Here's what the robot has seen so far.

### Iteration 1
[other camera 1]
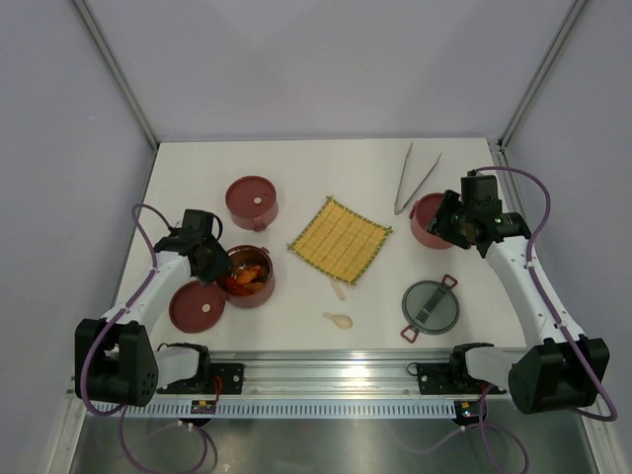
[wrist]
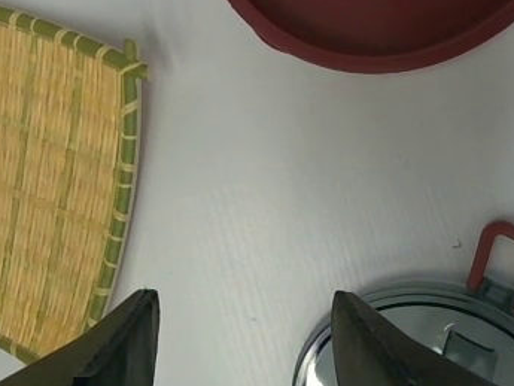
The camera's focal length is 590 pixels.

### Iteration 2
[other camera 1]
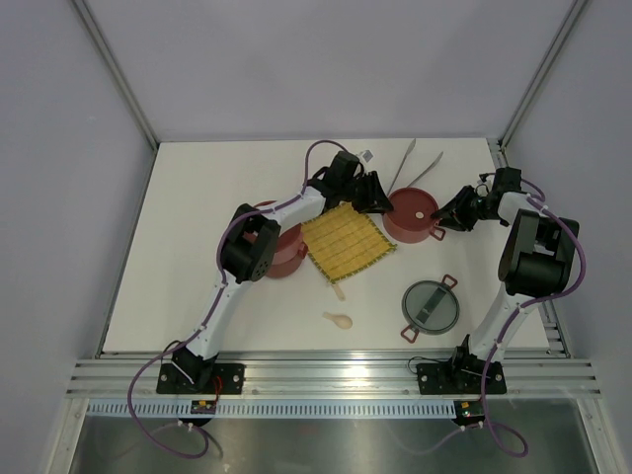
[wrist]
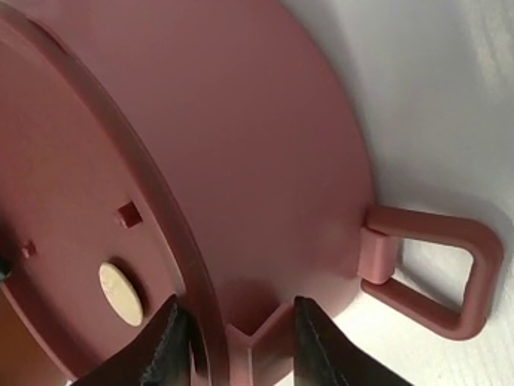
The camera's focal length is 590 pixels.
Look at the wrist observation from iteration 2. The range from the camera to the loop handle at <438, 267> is 16.6 centimetres.
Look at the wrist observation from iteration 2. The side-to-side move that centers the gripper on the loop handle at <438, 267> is 5.5 centimetres right.
